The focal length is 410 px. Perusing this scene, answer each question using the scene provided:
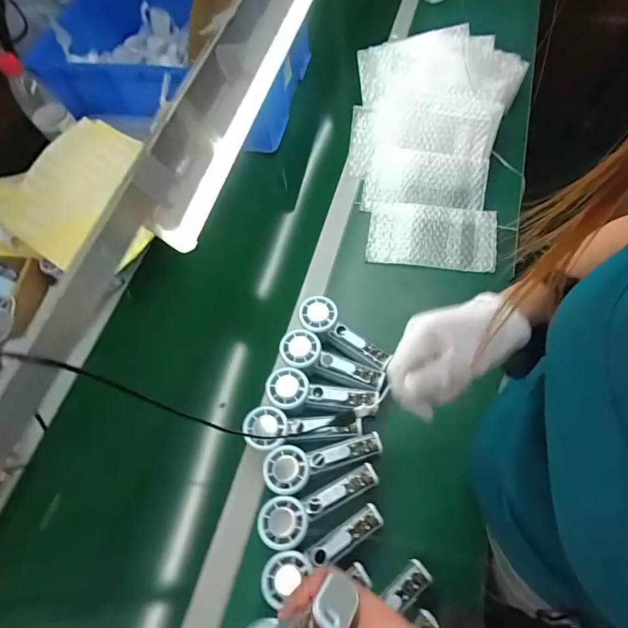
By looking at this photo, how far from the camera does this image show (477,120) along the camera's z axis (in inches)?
28.04

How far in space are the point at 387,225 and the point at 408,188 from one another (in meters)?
0.09

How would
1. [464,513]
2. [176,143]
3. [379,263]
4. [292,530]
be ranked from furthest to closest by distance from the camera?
[379,263]
[464,513]
[292,530]
[176,143]

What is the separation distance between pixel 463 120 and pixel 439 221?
184mm

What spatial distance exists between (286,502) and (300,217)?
1.10 m

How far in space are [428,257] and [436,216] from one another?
0.282 ft

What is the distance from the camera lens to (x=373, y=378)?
571 millimetres

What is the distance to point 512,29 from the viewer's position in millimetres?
1149

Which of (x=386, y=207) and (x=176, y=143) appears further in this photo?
(x=386, y=207)

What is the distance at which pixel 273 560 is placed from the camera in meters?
0.46

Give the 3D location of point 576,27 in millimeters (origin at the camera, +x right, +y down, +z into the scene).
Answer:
(719, -777, 1095)

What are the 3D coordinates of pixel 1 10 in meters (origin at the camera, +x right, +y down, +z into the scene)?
(-0.686, -0.670, 0.991)

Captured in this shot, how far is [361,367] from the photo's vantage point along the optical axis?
0.58 meters

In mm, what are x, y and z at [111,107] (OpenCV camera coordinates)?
(-408, -418, 886)

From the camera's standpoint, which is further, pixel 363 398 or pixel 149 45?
pixel 149 45

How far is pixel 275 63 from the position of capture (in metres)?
0.37

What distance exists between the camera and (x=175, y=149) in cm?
29.6

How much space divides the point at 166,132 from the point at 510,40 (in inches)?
50.56

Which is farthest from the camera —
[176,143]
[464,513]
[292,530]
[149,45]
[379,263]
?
[149,45]

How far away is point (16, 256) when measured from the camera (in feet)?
2.44

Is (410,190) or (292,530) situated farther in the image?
(410,190)

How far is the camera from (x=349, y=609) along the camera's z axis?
0.28m

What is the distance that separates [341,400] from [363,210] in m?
0.37
